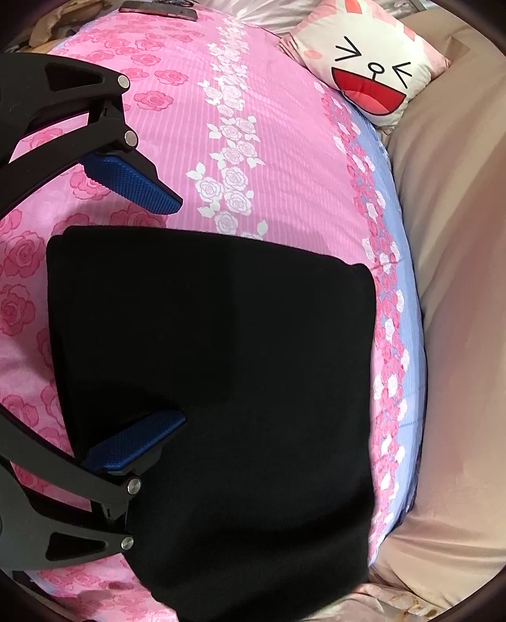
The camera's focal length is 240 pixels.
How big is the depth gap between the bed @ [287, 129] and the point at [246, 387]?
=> It's 4.7 inches deeper.
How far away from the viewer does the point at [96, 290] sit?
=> Roughly 3.8 inches.
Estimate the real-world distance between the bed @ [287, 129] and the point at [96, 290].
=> 11.7 inches
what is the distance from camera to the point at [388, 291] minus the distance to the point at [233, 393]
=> The gap is 8.4 inches.
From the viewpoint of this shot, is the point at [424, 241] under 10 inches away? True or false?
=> False
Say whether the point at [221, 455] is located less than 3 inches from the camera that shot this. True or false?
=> False
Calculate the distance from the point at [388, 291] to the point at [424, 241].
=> Around 7.0 inches, point to point.
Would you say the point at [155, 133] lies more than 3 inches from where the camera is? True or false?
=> True
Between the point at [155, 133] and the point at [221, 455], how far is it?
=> roughly 9.6 inches
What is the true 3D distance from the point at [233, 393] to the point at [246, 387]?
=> I'd say 0.3 inches.
